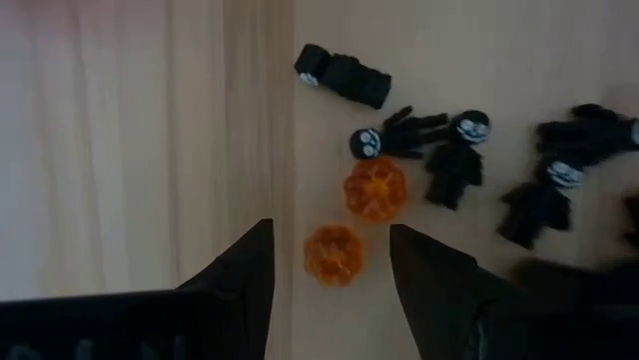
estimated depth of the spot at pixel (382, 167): 11.5 centimetres
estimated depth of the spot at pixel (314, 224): 12.5 centimetres
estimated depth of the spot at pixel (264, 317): 8.2 centimetres
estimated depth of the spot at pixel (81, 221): 13.5 centimetres
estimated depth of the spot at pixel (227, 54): 12.1 centimetres
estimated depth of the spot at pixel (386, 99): 11.7 centimetres
